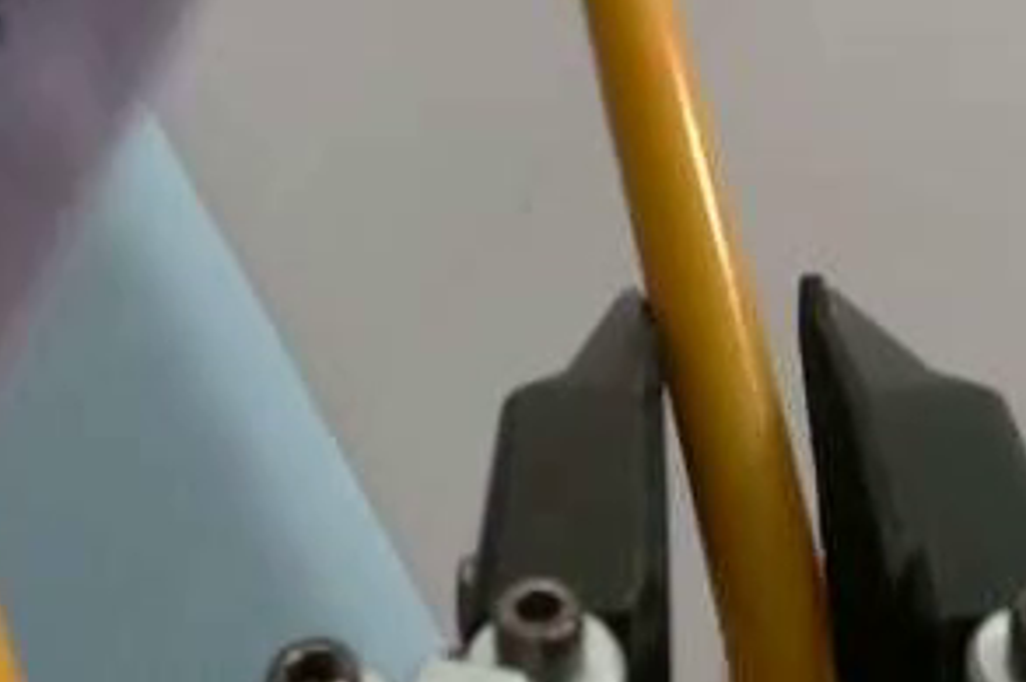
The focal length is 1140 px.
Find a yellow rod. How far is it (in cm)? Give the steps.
Location: (733, 396)
Opposite edges: (687, 463), (786, 439)
Span in pixels = sqrt((786 - 687)^2 + (463 - 439)^2) = 102 px
Actual span: about 1.1 cm
Distance from the camera = focal length * actual span / span in pixels = 1140 * 1.1 / 102 = 12.3 cm
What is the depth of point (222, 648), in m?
0.616
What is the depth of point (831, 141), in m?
0.717
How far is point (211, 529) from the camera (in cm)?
63.2
